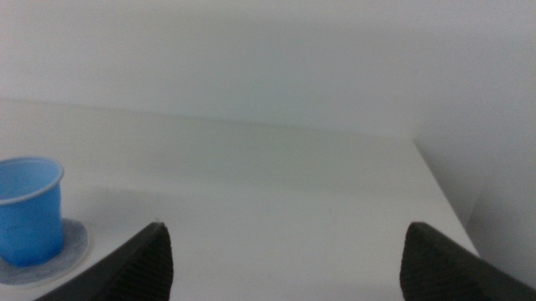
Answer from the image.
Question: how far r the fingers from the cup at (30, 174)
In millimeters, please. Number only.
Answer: 307

